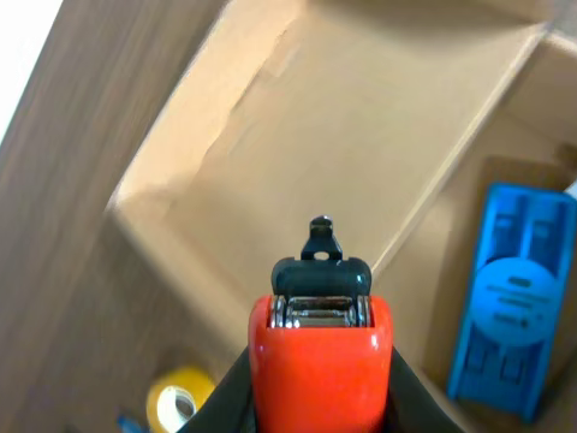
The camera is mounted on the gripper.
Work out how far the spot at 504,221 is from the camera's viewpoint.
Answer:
approximately 238 mm
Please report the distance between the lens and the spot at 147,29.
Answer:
approximately 357 mm
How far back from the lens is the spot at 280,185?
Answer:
approximately 222 mm
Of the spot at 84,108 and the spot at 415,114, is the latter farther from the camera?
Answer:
no
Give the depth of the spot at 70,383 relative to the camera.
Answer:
approximately 370 mm
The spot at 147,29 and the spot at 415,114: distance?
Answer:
approximately 276 mm
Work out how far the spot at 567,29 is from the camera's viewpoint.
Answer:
approximately 249 mm
